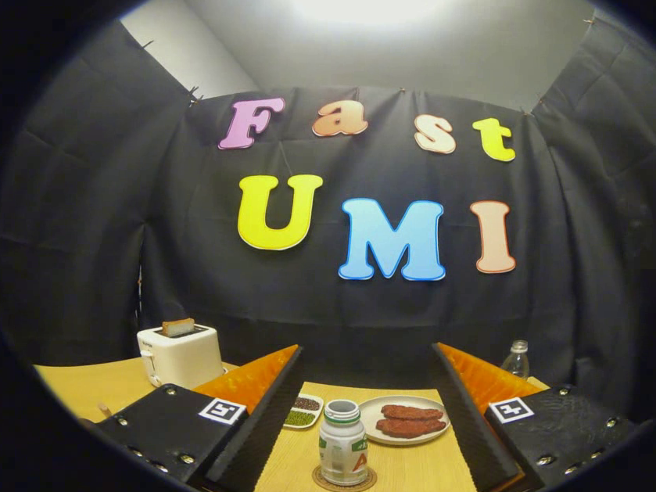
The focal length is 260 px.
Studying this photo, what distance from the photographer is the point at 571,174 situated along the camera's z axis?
0.65 meters

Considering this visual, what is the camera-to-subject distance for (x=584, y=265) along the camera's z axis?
57.9 cm

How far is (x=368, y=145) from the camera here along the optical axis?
0.85 metres

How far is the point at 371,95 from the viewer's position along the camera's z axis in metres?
0.91

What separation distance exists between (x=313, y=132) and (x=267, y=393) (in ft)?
3.29

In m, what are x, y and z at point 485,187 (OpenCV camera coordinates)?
(0.548, -0.244, 0.760)

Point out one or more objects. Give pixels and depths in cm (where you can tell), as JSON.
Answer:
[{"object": "coaster", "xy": [356, 488]}, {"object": "plate", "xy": [404, 422], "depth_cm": 36.5}]

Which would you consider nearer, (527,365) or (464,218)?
(527,365)

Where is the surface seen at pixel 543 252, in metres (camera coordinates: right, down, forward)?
(0.759, 0.024, 0.675)

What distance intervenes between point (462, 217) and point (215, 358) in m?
0.87

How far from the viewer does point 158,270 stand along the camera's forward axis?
0.92 meters

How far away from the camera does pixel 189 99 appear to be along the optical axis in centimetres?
109.2

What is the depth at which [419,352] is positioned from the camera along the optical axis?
68.9cm

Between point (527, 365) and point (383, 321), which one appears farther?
point (383, 321)

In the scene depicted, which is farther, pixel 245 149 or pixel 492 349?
pixel 245 149

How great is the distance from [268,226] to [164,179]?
674 millimetres

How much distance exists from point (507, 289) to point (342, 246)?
1.874ft

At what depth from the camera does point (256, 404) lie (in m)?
0.08
